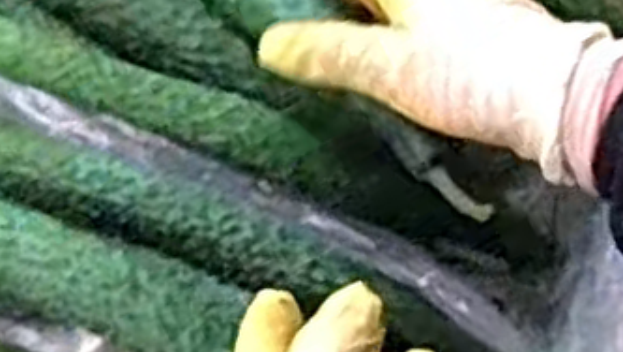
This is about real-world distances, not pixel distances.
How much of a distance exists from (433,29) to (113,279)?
15.9cm

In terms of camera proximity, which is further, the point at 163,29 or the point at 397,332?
the point at 163,29

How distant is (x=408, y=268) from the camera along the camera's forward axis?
1.749ft

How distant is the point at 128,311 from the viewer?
1.565ft

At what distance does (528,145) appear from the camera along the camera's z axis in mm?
456

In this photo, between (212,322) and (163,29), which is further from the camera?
(163,29)

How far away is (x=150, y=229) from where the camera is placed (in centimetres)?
52.2

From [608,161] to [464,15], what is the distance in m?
0.083

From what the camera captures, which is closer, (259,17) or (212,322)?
(212,322)

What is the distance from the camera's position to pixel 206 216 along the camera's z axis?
0.514m

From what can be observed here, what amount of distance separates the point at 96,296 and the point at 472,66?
0.563 feet

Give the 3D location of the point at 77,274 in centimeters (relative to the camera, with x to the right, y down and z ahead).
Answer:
(-9.2, 3.9, 48.2)

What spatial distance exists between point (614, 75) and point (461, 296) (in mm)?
144

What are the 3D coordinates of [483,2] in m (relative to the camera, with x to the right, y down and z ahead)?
(0.067, -0.067, 0.468)

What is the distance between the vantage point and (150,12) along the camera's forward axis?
56.9 centimetres

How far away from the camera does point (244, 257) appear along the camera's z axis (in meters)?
0.510

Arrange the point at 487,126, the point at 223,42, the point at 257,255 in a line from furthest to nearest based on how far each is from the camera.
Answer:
the point at 223,42, the point at 257,255, the point at 487,126

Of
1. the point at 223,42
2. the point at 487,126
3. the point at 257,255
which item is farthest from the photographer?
the point at 223,42

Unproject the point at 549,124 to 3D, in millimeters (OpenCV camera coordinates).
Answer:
(87, -19, 443)

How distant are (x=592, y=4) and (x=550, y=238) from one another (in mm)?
118

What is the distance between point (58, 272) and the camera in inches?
18.99

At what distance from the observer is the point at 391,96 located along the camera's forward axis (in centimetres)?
47.6

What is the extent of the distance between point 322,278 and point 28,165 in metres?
0.137
